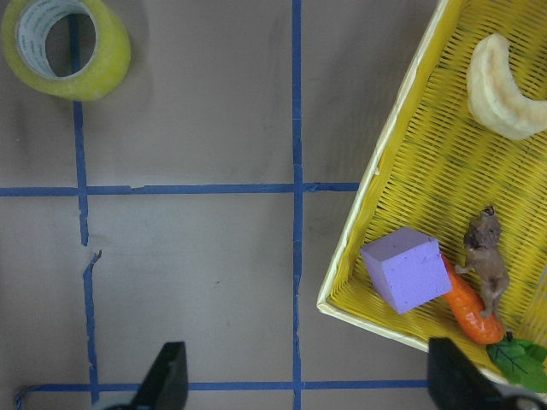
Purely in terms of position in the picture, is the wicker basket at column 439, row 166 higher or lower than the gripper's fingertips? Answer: higher
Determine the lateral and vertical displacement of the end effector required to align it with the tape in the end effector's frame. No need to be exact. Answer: left 26 centimeters, up 22 centimeters
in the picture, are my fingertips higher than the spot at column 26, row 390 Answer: yes
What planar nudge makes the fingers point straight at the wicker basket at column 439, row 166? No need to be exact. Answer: right 17 centimeters, up 7 centimeters
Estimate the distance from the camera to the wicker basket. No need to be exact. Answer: 44 centimeters
